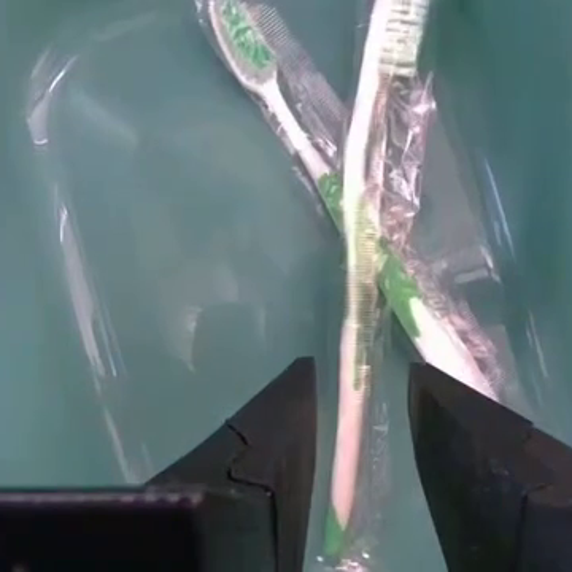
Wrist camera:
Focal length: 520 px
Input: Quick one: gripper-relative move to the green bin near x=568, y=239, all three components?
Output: Right 6.1 cm / up 2.0 cm / forward 4.5 cm
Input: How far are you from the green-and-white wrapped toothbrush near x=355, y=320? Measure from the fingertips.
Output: 6.1 cm
